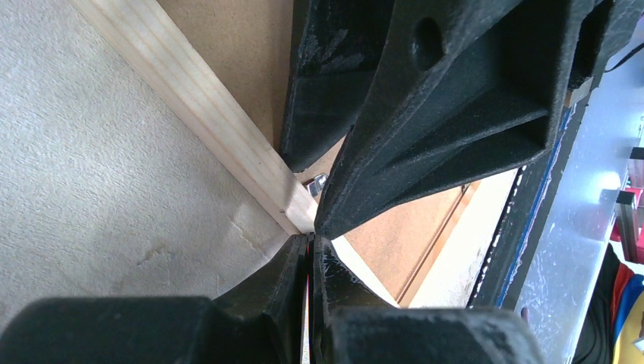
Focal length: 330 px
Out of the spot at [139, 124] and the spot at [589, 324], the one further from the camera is the spot at [589, 324].
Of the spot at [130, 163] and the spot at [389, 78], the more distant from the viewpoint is the spot at [130, 163].
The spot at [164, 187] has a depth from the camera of 4.8 inches.
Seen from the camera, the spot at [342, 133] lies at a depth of 5.5 inches.
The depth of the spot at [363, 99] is 5.2 inches.
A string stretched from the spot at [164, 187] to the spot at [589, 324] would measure 41.6 inches.
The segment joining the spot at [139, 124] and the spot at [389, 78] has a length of 3.5 inches.
